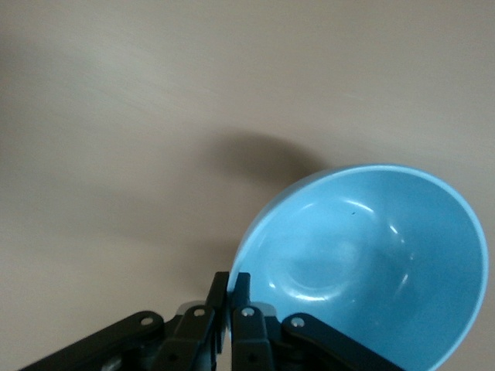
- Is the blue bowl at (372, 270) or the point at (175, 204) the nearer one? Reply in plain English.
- The blue bowl at (372, 270), I think.
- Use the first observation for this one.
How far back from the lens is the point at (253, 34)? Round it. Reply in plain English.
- 20cm or so.
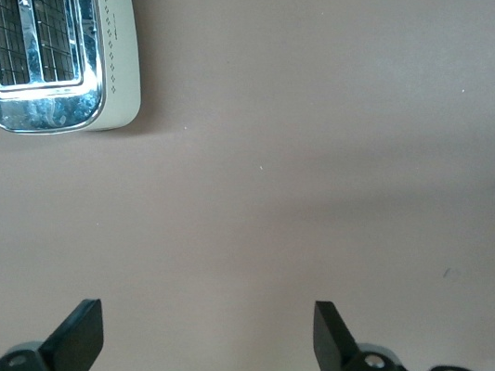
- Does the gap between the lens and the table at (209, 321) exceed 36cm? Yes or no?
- Yes
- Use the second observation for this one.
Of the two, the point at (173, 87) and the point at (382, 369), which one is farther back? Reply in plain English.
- That's the point at (173, 87).
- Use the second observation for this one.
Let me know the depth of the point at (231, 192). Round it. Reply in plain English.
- Estimated at 61cm.
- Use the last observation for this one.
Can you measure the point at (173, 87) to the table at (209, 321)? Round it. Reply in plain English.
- Somewhere around 41cm.
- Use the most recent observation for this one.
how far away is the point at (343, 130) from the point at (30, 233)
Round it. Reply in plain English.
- I get 56cm.
